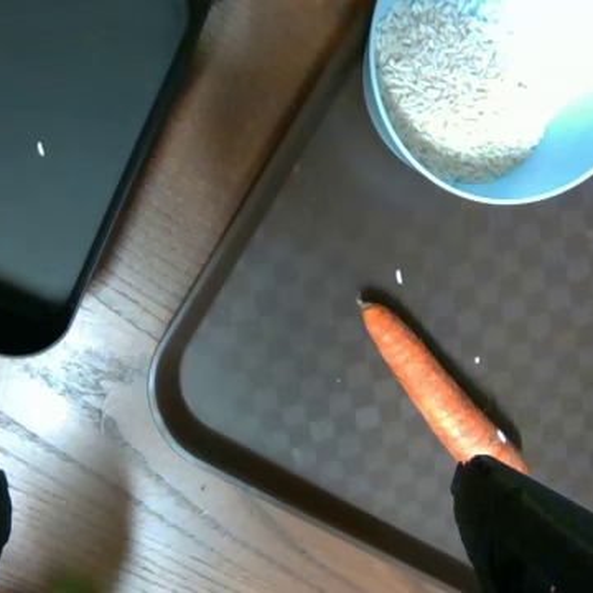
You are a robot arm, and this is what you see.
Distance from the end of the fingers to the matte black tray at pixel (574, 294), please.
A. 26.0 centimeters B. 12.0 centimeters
A.
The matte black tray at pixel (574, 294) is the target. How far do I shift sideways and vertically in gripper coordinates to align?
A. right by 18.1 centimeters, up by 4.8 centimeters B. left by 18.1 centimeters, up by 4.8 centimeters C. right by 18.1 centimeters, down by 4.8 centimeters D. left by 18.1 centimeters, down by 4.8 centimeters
C.
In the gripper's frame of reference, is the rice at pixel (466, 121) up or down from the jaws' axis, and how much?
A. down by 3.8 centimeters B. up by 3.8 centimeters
B.
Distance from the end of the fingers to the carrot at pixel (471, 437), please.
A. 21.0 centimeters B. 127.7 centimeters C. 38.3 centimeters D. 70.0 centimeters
A.
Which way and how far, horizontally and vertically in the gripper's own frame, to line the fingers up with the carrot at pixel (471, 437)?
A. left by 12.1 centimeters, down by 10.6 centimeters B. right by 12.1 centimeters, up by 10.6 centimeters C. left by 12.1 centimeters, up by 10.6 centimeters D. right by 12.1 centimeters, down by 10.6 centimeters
D.
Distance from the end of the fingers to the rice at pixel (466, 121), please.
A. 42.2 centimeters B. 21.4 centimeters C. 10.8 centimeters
B.
